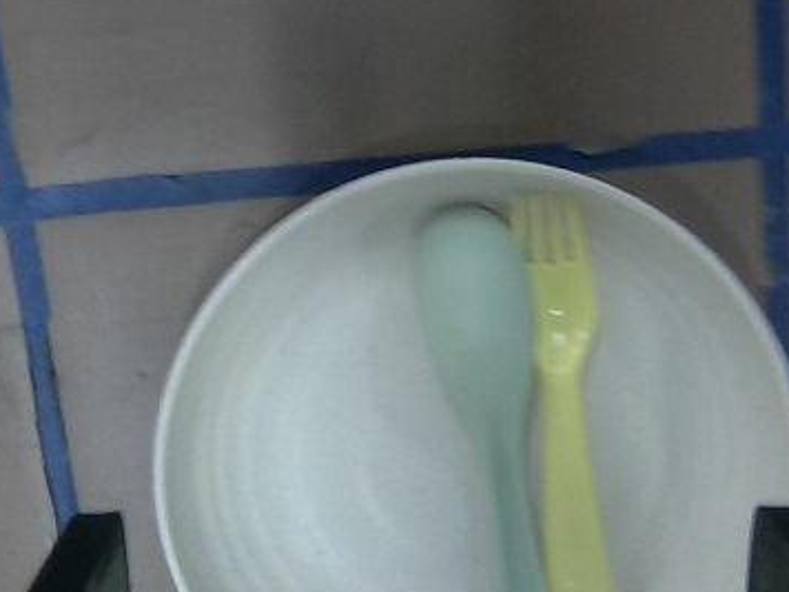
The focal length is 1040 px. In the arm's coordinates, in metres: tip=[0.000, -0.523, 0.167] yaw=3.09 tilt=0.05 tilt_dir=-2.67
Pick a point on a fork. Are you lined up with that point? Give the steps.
Fork: at (548, 222)
Going straight down, the gripper lands at: (387, 303)
Error right in the picture ≈ 0.049 m
Error up in the picture ≈ 0.028 m
Picture right, in the arm's axes = (cos(yaw), sin(yaw)) = (cos(3.09), sin(3.09)) = (-0.999, 0.052)
Picture up, in the arm's axes = (-sin(yaw), cos(yaw)) = (-0.052, -0.999)
Move = error right * picture right + error up * picture up = 0.049 * (-0.999, 0.052) + 0.028 * (-0.052, -0.999) = (-0.050, -0.025) m
New position = tip + move = (0.000, -0.523) + (-0.050, -0.025) = (-0.050, -0.548) m
Distance to move = sqrt((-0.050)^2 + (-0.025)^2) = 0.056 m
Lined up (within 0.02 m)? 0.056 >= 0.02, so no
